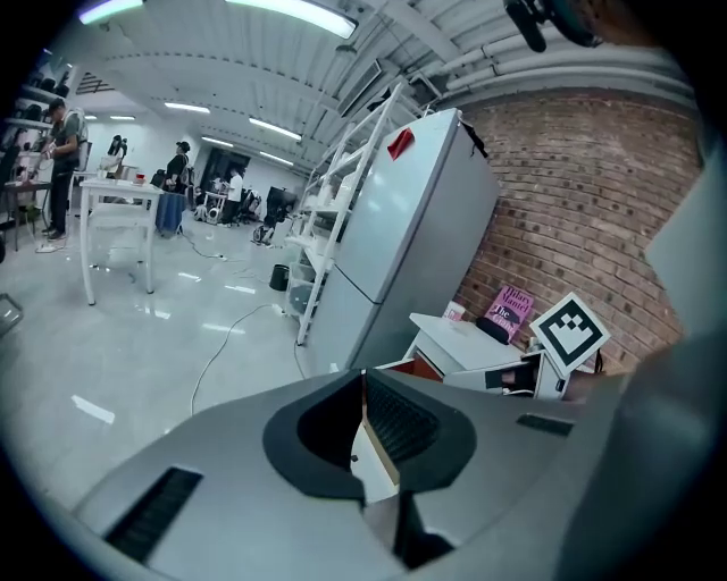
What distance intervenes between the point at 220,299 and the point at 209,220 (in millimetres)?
3513

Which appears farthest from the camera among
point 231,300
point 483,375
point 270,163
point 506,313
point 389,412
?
point 270,163

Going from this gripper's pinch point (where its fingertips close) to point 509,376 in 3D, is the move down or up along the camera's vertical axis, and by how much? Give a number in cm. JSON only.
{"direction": "down", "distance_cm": 4.1}

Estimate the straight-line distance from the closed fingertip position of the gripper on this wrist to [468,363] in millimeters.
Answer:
342

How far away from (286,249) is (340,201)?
1.141 metres

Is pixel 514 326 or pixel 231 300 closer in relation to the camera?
pixel 514 326

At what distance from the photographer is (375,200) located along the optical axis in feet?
2.493

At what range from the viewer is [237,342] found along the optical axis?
0.982 m

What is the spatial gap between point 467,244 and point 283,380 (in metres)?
1.251

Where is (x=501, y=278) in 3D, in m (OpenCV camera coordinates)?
(0.732, -0.050, 0.753)

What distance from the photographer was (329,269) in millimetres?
1087

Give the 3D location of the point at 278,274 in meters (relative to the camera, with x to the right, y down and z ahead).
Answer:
(-0.946, -0.163, 1.856)

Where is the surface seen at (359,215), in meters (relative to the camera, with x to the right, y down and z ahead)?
(-0.010, -0.387, 0.863)

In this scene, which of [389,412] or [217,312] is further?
[217,312]

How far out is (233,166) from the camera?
3.430m

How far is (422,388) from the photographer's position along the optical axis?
0.079 metres

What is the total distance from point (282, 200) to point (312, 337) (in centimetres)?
416.8

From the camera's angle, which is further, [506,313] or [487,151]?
[487,151]

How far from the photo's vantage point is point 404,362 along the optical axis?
1.696 ft

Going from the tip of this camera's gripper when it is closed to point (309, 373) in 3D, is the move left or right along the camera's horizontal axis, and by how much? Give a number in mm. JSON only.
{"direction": "left", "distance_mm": 340}

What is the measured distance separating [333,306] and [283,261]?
142.9cm

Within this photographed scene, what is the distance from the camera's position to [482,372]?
0.514 ft

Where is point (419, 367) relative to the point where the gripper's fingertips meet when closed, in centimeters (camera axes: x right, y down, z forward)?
(17.9, 20.1, 39.7)

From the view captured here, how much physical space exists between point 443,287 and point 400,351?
1.314 ft

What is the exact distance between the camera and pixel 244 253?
2.457 meters

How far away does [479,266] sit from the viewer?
864 mm

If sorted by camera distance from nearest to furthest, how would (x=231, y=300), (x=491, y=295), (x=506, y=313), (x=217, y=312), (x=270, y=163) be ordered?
(x=506, y=313) → (x=491, y=295) → (x=217, y=312) → (x=231, y=300) → (x=270, y=163)
